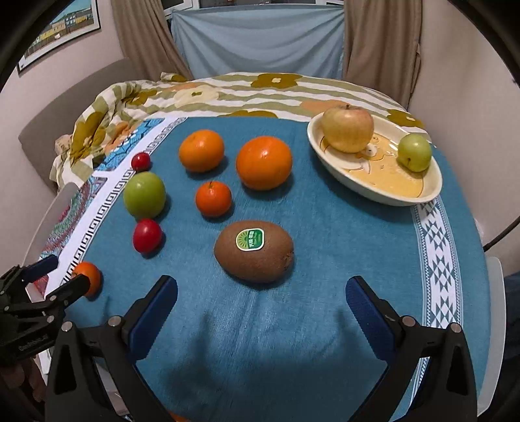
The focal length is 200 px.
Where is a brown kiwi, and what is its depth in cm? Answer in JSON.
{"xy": [252, 255], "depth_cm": 13.7}
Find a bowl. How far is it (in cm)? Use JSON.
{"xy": [340, 169], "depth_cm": 18.4}
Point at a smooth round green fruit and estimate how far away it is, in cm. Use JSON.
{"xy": [145, 192], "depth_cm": 18.0}
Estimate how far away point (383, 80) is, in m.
0.945
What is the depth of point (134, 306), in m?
0.071
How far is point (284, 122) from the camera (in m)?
0.315
